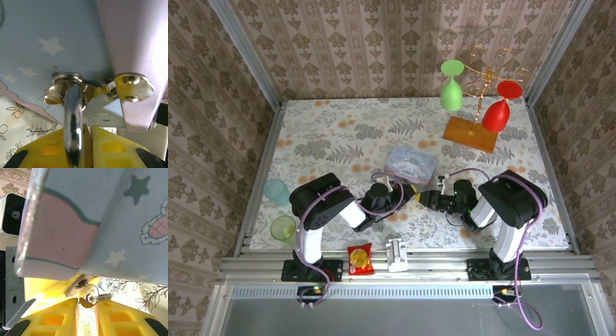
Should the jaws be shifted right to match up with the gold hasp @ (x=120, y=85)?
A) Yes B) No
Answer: A)
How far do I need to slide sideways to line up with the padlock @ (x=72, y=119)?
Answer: left: 0.4cm
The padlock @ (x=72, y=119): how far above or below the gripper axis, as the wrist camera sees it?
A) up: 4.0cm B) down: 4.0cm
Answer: A)
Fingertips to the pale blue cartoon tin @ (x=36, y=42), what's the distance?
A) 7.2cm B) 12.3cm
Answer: A)
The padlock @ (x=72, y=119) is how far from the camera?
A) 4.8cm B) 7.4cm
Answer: A)
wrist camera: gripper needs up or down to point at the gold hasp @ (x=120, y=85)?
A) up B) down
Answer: A)
